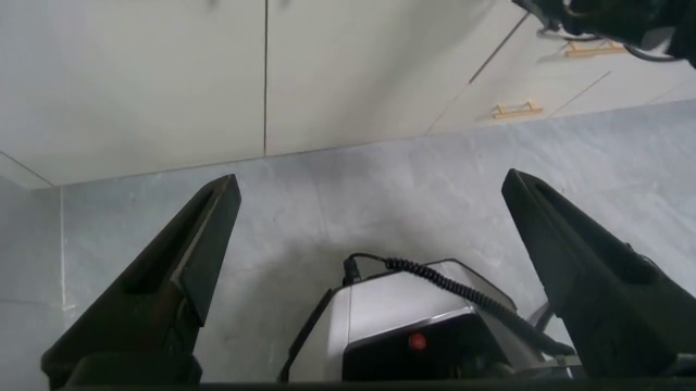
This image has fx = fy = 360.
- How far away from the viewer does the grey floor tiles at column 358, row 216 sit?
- I'd estimate 90.9 centimeters.
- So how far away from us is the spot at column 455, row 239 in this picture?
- Maybe 95.2 centimeters.
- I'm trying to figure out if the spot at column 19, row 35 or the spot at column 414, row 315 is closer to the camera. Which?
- Closer: the spot at column 19, row 35
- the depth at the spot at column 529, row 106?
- Somewhere near 89.7 centimeters.
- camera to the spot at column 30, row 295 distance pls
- It's 61.1 centimeters away.
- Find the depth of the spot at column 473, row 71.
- The depth is 67.2 centimeters.
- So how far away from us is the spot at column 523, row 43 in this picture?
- Its depth is about 62.8 centimeters.
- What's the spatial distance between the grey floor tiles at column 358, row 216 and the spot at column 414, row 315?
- Estimated: 34.9 centimeters.
